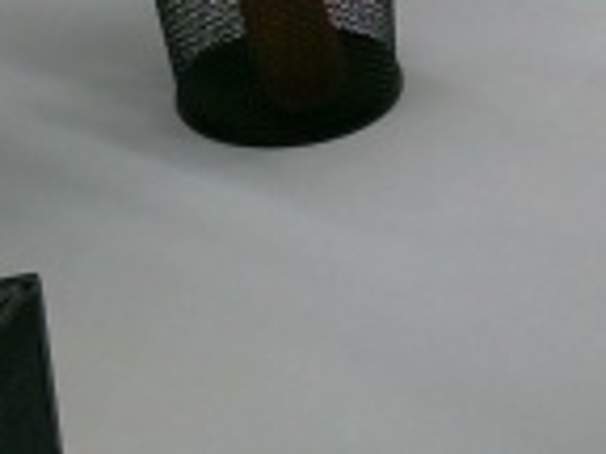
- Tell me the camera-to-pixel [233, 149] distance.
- about 12.3 inches
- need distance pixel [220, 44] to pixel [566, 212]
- about 4.7 inches
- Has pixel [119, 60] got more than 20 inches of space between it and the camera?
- no
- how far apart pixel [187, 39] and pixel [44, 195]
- about 2.7 inches
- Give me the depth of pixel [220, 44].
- about 11.6 inches
